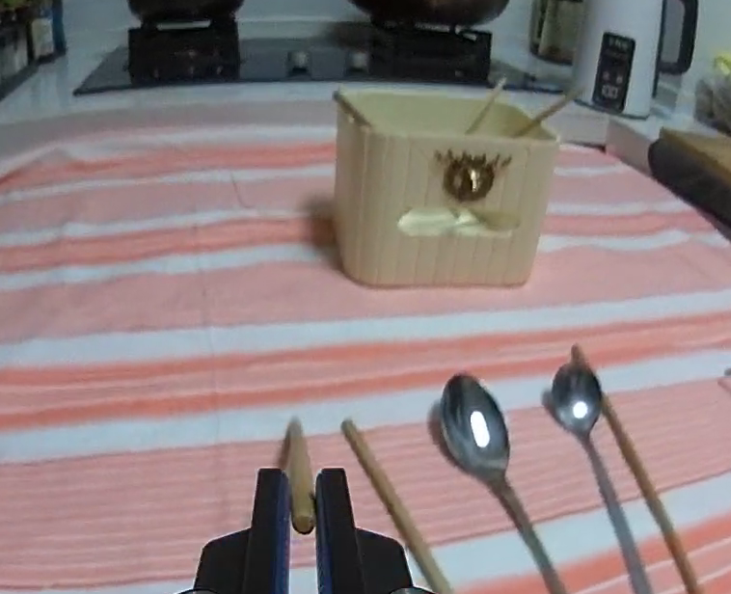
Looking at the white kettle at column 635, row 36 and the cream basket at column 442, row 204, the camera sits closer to the cream basket.
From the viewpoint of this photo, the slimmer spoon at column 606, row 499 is 300 mm away.
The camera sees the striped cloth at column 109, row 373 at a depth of 349 mm.
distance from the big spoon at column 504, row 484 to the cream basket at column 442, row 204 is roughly 211 mm
